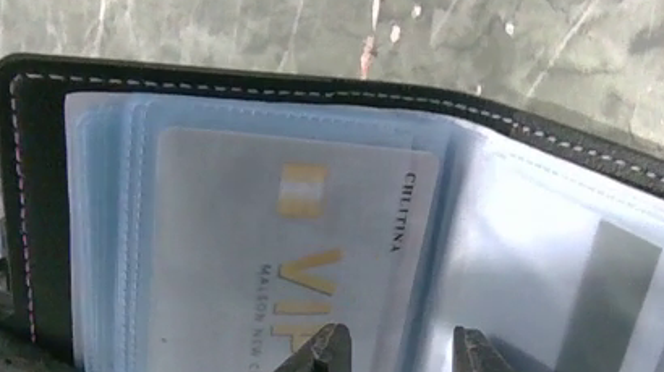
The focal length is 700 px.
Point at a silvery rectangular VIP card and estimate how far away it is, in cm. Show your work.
Location: (287, 215)
Edge pixels: (148, 286), (406, 310)
Apparent span = sqrt((406 - 148)^2 + (310 - 286)^2) = 259 px
Physical span ≈ 5.6 cm
Distance = focal length * physical span / apparent span = 700 * 5.6 / 259 = 15.1 cm
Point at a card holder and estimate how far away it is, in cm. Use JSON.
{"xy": [198, 175], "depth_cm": 12.7}
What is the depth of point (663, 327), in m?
0.123
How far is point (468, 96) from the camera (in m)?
0.152
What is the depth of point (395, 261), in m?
0.154
